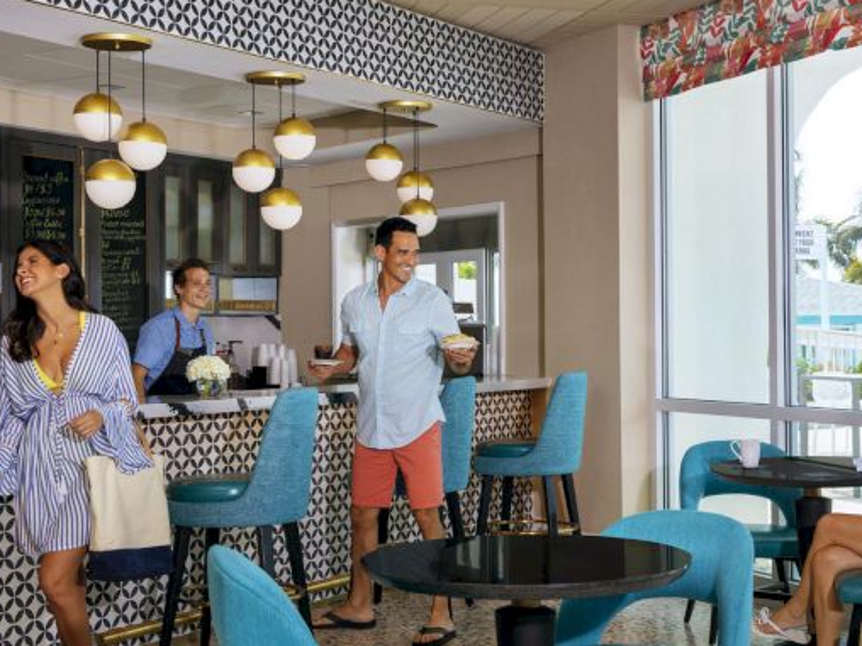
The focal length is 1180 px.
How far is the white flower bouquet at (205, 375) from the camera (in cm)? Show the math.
Edges: (185, 374), (230, 374)
Actual span ≈ 19.3 cm
Apparent span = 230 − 185 = 45 px
Depth = focal length × actual span / apparent span = 1180 × 19.3 / 45 = 506.1 cm
